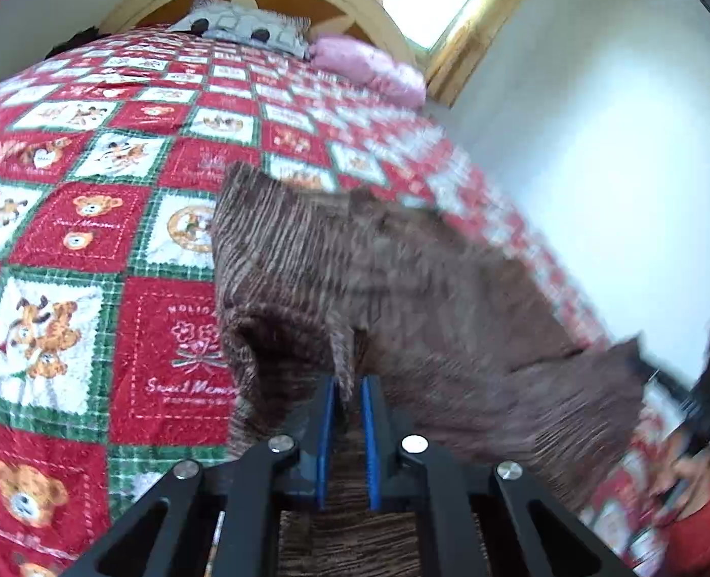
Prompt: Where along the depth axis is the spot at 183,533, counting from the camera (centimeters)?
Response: Its depth is about 4 cm.

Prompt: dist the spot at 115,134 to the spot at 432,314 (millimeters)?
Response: 344 mm

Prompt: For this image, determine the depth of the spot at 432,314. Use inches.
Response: I'd estimate 9 in.

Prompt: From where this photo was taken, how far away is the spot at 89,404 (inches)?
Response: It's about 4 in away.

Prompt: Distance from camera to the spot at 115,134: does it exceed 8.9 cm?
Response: yes

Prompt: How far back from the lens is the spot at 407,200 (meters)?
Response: Approximately 0.40 m.

